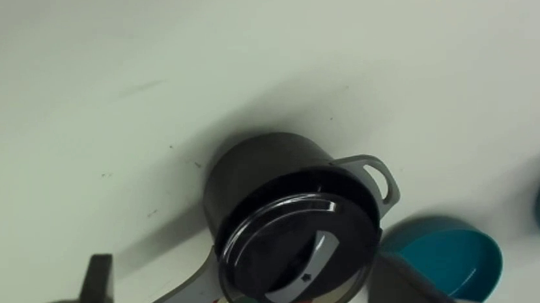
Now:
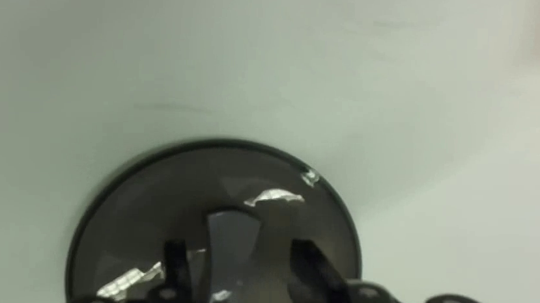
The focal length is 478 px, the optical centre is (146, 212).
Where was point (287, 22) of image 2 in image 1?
out of view
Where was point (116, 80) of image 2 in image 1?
out of view
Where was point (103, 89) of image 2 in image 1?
out of view
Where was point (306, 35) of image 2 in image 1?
out of view
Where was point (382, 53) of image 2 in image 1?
out of view
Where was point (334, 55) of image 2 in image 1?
out of view
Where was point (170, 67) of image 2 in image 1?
out of view
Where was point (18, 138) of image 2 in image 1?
out of view
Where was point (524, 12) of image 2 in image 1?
out of view
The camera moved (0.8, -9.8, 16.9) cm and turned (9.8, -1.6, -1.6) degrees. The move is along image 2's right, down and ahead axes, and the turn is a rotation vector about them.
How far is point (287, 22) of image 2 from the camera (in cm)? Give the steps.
In image 1: out of view, so can't triangulate
Estimated depth: about 15.9 cm
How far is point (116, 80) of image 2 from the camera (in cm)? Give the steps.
In image 1: out of view, so can't triangulate
Estimated depth: about 16.3 cm
